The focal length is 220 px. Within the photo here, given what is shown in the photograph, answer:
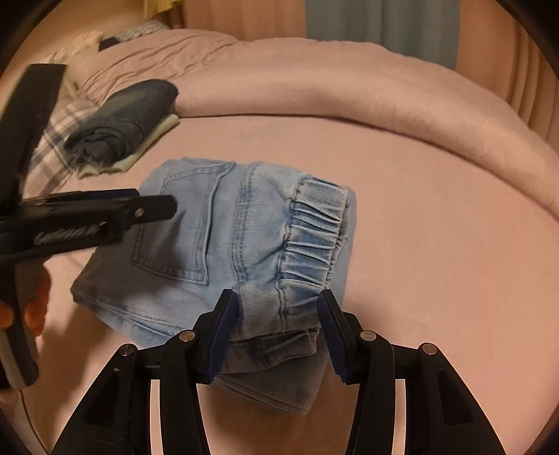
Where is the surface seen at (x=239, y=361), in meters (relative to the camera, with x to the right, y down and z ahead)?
(-0.021, 0.067, 0.104)

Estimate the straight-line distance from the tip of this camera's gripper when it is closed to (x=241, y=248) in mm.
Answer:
39

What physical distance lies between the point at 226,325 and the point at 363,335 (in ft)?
0.197

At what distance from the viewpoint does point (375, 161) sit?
0.786ft

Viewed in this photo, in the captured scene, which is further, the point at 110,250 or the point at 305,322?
the point at 110,250

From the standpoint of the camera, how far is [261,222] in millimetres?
132

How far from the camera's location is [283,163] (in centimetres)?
25.1

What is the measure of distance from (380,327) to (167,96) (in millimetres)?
513

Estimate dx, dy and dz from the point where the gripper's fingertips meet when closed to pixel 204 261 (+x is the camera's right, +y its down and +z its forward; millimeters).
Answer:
(-52, -22, 12)

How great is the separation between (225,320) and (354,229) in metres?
0.137

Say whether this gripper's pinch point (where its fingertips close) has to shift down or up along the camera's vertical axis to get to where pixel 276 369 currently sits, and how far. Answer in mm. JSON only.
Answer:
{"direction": "down", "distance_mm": 35}

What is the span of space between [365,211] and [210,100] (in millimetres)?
363

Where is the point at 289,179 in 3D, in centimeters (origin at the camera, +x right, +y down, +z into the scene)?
(0.7, -3.8, 13.2)

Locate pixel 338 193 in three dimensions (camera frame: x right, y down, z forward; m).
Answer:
(0.037, -0.029, 0.127)

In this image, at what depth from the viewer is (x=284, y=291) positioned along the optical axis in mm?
113

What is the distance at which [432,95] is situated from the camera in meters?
0.235

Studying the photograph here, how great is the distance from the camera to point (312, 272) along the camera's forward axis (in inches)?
4.70

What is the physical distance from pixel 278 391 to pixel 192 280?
9.2 centimetres

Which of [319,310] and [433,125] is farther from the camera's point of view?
[433,125]

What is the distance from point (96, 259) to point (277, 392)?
21.0 cm

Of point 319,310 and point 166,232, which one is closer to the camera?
point 319,310

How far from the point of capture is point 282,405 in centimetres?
9.5

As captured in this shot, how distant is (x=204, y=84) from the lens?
0.347 meters

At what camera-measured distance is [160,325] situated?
119mm

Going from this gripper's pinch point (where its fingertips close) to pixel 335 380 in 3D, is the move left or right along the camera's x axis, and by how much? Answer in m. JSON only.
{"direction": "right", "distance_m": 0.036}

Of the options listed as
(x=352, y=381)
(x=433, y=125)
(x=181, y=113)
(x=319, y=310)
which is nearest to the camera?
(x=352, y=381)

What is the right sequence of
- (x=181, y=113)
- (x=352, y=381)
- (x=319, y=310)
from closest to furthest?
(x=352, y=381) → (x=319, y=310) → (x=181, y=113)
